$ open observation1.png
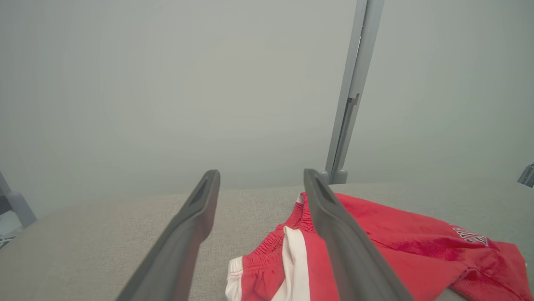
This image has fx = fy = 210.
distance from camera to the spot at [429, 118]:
72 cm
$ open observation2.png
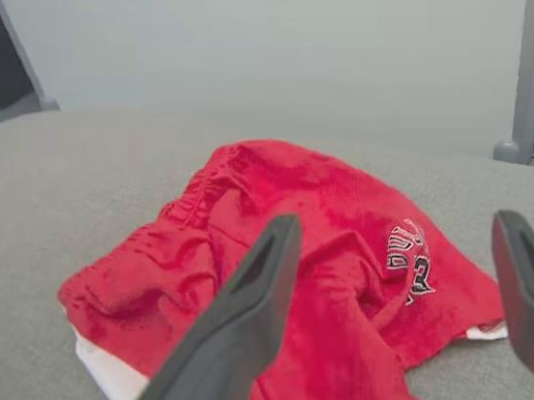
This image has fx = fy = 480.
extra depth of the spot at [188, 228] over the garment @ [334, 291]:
7 cm
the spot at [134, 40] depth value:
93 cm
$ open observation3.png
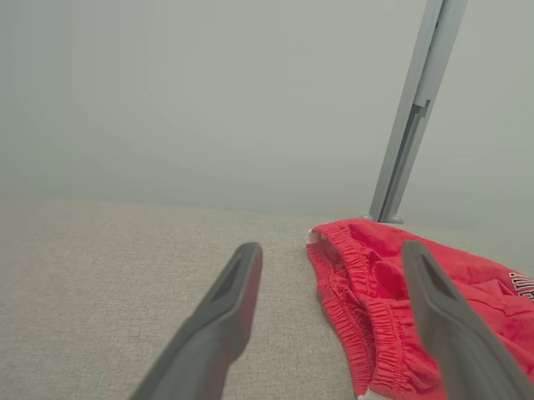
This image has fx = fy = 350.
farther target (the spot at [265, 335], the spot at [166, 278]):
the spot at [166, 278]
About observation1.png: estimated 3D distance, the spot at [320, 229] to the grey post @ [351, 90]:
65 cm
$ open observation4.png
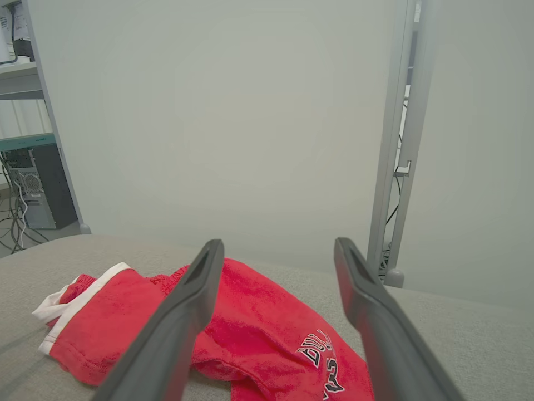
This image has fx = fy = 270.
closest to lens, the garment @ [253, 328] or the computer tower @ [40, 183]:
the garment
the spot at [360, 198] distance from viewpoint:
63 cm
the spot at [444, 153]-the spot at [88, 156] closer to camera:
the spot at [444, 153]
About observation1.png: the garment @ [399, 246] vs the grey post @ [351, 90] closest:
the garment
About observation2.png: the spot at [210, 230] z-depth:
33 cm
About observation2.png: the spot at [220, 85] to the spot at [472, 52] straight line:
46 cm
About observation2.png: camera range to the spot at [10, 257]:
41 cm
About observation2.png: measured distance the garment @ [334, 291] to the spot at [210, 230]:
10 cm
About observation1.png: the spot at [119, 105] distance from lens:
52 cm
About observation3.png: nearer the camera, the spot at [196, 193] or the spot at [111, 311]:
the spot at [111, 311]
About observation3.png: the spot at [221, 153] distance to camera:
70 cm
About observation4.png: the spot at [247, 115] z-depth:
67 cm
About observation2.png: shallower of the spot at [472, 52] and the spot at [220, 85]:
the spot at [472, 52]
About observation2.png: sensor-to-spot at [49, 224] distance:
44 cm
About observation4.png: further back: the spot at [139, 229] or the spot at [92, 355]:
the spot at [139, 229]
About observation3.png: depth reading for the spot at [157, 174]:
71 cm
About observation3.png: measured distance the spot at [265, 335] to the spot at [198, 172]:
49 cm
